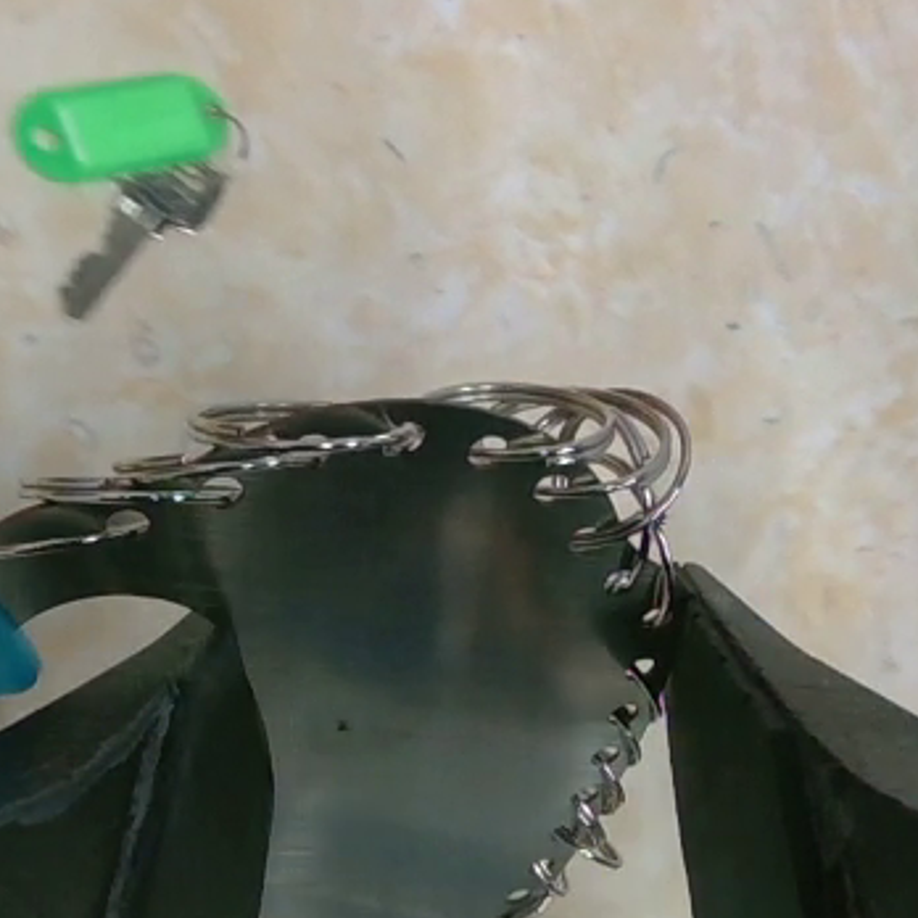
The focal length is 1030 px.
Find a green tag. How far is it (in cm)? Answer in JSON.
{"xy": [117, 127], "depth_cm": 23.3}
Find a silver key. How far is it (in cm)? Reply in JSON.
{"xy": [162, 204], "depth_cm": 24.1}
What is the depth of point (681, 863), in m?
0.297
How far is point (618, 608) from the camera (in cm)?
13.6
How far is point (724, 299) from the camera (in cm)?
34.6
